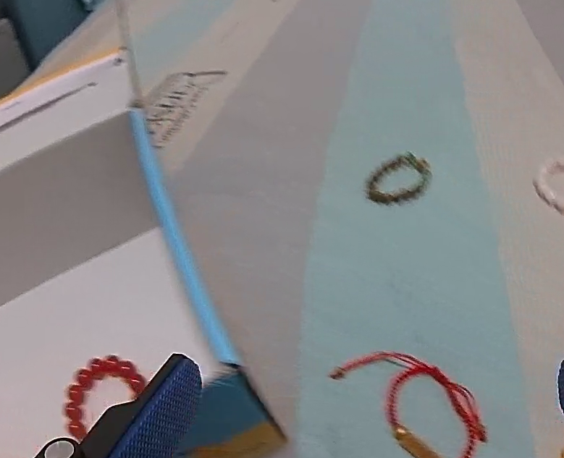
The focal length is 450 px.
Give me the depth of the spot at [83, 192]. Answer in mm. Use a full sentence. -> In camera coordinates, the spot at [83, 192] has a depth of 342 mm.
Along the viewing direction, how far away is the spot at [81, 166]? Answer in mm. Use a full sentence. -> The estimated depth of the spot at [81, 166] from the camera is 328 mm.
Tell me how far into the scene the spot at [247, 234] sits, measured from the camera. Answer in mm. Use a full sentence. -> The range from the camera to the spot at [247, 234] is 374 mm.
what is distance of the spot at [87, 22] to the camera
Answer in mm. Use a full sentence. -> From where the picture was taken, the spot at [87, 22] is about 948 mm away.
Give the depth of the spot at [375, 30] relative to the camera. Answer in mm. Use a full sentence. -> The depth at the spot at [375, 30] is 663 mm.
depth of the spot at [27, 366]
Answer in mm. Use a full sentence. -> The camera is separated from the spot at [27, 366] by 317 mm.
Depth estimate for the spot at [456, 303], please. Answer in mm. Use a full sentence. -> From the lens, the spot at [456, 303] is about 292 mm away.
Find the distance between the spot at [27, 366] and the spot at [456, 303]. Answer in mm. Use a full sentence. -> From the spot at [27, 366] to the spot at [456, 303] it is 347 mm.
